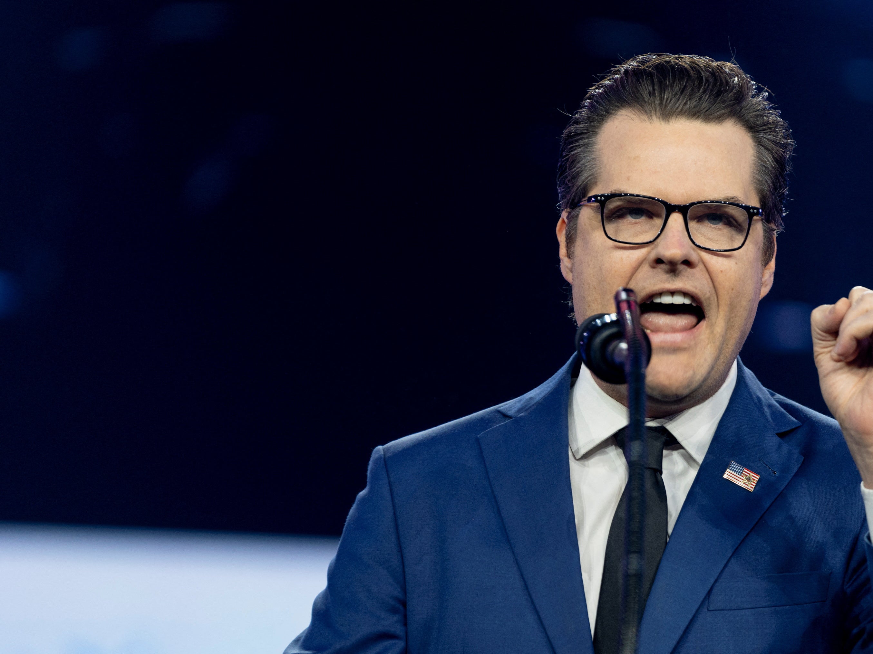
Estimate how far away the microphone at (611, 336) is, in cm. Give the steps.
Edge pixels: (579, 356), (637, 306)
Actual size parallel to the image plane ≈ 5.6 cm
Apparent size = √((637 − 579)² + (356 − 306)²) = 77 px
Focal length ≈ 7680 px
Depth = focal length × actual size ÷ apparent size = 7680 × 5.6 ÷ 77 = 558.5 cm
